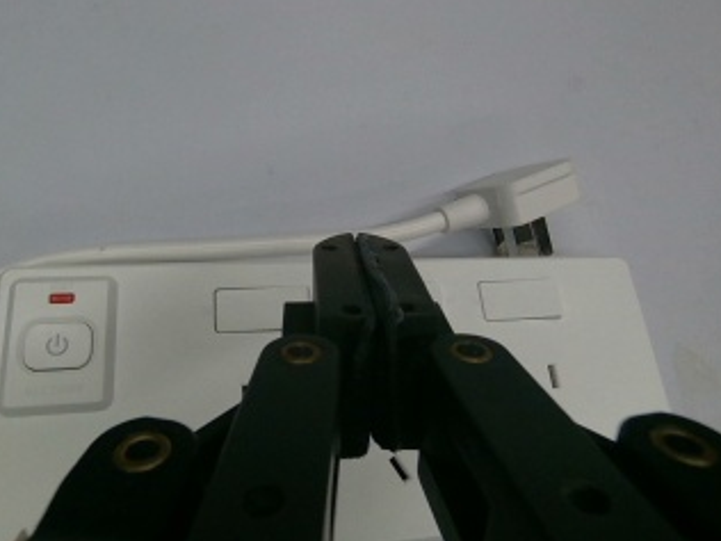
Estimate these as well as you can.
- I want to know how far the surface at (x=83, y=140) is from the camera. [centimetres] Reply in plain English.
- In camera coordinates, the surface at (x=83, y=140) has a depth of 18.4 cm.
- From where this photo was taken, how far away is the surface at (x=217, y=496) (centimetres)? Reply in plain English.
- The distance from the camera to the surface at (x=217, y=496) is 5.0 cm.
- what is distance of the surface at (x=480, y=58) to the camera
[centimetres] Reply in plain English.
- From where the picture was taken, the surface at (x=480, y=58) is about 24.8 cm away.
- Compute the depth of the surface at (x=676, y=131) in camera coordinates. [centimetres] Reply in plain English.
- The z-distance from the camera to the surface at (x=676, y=131) is 25.8 cm.
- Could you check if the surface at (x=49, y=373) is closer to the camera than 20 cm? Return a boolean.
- True
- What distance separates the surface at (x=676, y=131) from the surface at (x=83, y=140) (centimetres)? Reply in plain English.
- The surface at (x=676, y=131) and the surface at (x=83, y=140) sit about 27.5 cm from each other.
